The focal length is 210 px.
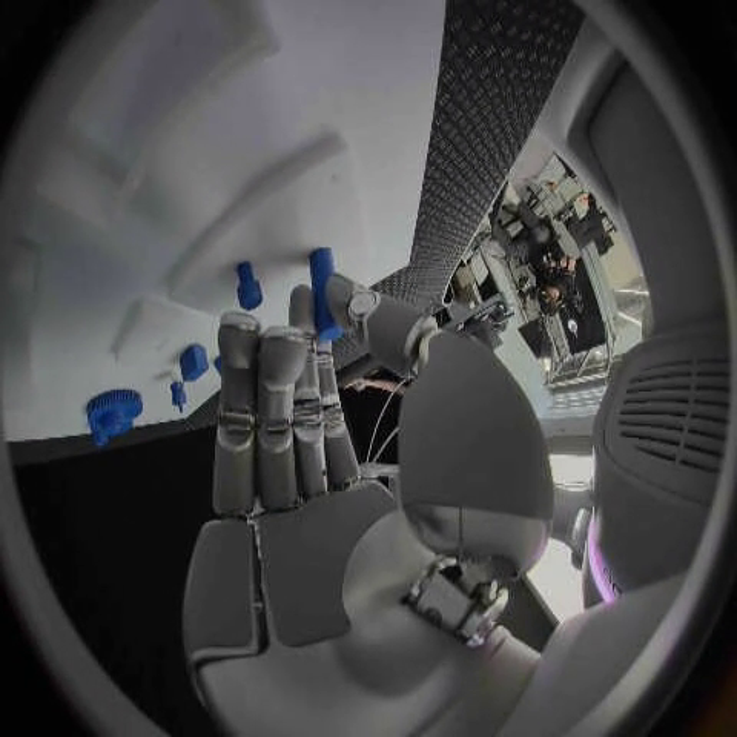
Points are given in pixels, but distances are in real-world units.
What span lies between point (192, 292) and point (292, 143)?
0.09 meters

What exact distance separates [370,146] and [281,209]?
0.166 ft

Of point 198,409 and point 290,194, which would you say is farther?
point 198,409

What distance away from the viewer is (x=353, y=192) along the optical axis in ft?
0.33

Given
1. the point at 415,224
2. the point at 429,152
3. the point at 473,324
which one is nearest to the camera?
the point at 429,152

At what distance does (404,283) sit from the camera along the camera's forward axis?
0.28 m

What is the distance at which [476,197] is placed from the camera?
159 mm

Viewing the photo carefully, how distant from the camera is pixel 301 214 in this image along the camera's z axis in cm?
9.3

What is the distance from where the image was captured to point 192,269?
80 millimetres

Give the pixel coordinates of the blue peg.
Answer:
(320, 294)

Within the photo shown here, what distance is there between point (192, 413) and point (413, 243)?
1.302 ft

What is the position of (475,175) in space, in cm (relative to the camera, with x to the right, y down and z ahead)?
(9.5, -13.1, 13.1)

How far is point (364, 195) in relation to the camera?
10.7cm

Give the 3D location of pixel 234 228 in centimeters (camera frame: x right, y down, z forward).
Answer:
(-6.0, -5.2, 7.7)

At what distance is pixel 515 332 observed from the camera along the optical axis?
2494 mm

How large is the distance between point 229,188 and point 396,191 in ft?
0.33

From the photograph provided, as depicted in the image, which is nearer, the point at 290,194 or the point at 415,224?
the point at 290,194

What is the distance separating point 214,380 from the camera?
0.22 metres
